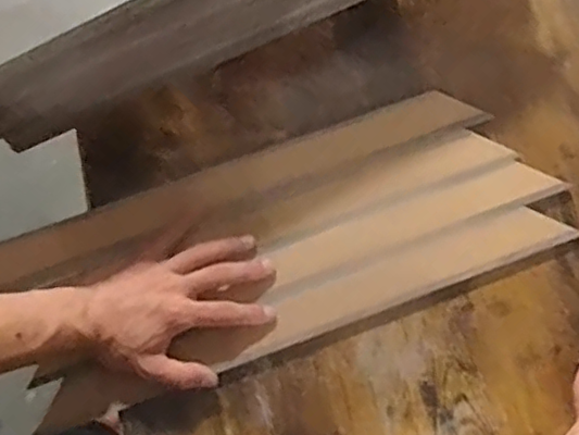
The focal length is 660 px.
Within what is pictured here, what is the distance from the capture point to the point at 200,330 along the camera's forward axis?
22.78 inches

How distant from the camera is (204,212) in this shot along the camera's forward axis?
24.35 inches

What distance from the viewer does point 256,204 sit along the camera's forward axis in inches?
24.54

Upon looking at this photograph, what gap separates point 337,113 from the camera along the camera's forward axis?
0.66m

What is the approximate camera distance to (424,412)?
59.8 centimetres

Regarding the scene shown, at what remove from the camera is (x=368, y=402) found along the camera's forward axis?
59.5cm

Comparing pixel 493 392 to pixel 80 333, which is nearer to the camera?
pixel 80 333

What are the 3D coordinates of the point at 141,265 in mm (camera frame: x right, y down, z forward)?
(-131, 43, 588)

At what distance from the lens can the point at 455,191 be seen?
0.64m

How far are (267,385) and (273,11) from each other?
1.112ft

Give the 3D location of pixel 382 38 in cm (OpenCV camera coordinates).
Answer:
(9.4, -18.1, 66.8)

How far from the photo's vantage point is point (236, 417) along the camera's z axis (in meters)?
0.59

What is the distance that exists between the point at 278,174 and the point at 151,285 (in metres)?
0.16

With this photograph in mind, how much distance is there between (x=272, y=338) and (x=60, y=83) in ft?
0.93

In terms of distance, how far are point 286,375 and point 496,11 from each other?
42.0 centimetres

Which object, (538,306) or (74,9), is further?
(538,306)

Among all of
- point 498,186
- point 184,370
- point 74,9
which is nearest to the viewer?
point 74,9

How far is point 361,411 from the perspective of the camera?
594mm

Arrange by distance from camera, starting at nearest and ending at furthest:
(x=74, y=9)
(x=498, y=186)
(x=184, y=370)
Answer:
1. (x=74, y=9)
2. (x=184, y=370)
3. (x=498, y=186)

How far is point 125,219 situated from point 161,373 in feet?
0.48

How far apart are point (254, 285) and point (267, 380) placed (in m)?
0.09

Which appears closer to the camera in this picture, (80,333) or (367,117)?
(80,333)

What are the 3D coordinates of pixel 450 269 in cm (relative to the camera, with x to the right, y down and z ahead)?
(15.1, 4.9, 62.1)
